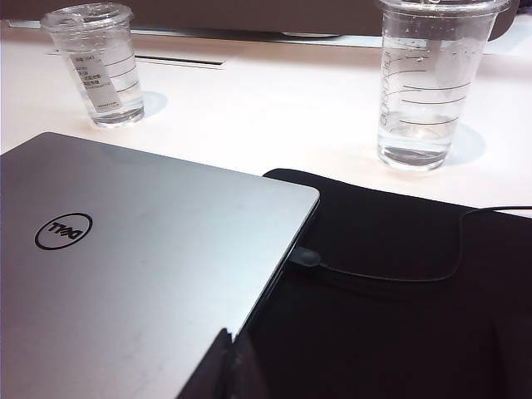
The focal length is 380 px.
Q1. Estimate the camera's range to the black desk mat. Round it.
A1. Roughly 22 cm.

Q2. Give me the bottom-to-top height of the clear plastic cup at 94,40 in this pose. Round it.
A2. It stands 12 cm high.

